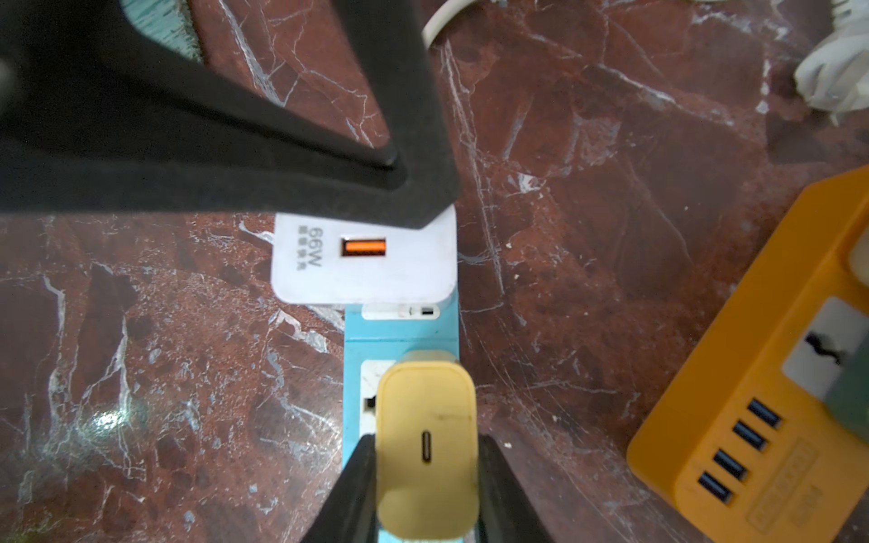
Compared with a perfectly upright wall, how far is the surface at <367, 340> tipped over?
About 80 deg
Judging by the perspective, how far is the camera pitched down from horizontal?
About 81 deg
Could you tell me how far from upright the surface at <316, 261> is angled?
About 86 deg
